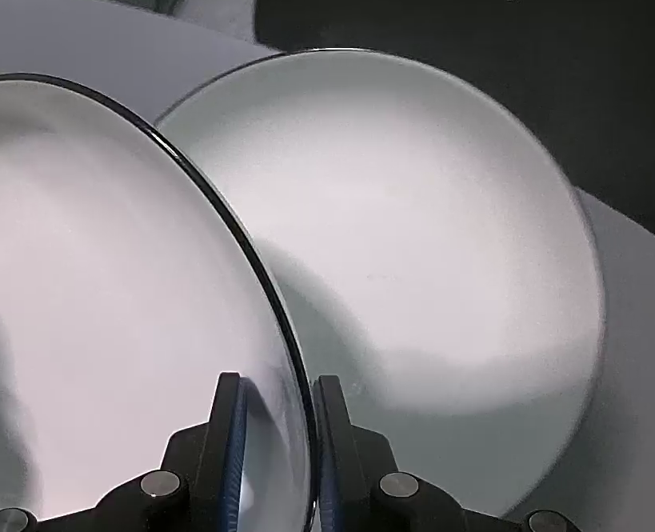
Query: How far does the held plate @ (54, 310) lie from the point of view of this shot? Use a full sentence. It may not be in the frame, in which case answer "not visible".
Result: The held plate @ (54, 310) lies at roughly 133 millimeters from the camera.
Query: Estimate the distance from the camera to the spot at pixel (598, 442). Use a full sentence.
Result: The distance from the camera to the spot at pixel (598, 442) is 167 millimeters.
